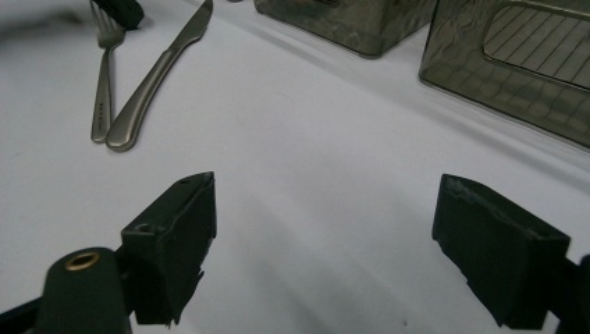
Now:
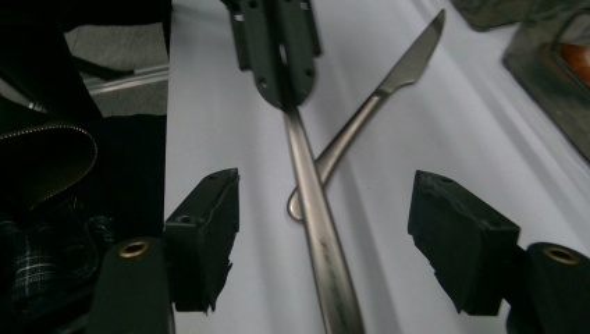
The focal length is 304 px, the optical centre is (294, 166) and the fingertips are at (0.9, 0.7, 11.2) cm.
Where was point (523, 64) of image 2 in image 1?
[271, 7]
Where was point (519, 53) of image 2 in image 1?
[265, 2]
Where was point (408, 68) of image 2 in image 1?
[192, 31]
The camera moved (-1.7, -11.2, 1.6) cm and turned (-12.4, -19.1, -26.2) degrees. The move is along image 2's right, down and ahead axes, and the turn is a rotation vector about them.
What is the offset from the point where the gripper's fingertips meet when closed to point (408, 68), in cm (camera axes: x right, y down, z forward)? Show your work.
Match in image 1: (192, 31)
Lens distortion: small
With the camera's turn undone = (192, 31) rotated by (12.4, 19.1, 26.2) degrees = (381, -65)
Disparity in y = -65 - 68 = -133 px
Pixels from centre = -65 - 166 = -231 px
Depth = (focal length * move down - pixels from centre * move ahead) / disparity = (304 * (-11.2) - (-231) * 1.6) / (-133) = (-3404.8 - (-369.6)) / (-133) = -3035.2 / (-133) = 22.8 cm
Right of the camera = (x - centre x) * depth / focal length = (408 - 294) * 22.8 / 304 = 8.6 cm
Down from the camera = (y - centre y) * depth / focal length = (68 - 166) * 22.8 / 304 = -7.4 cm
Offset = (right, down, depth) - fingertips = (8.6, -7.4, 22.8) - (0.9, 0.7, 11.2) = (7.7, -8.1, 11.6) cm
If I closed now, would that point be between the fingertips? no
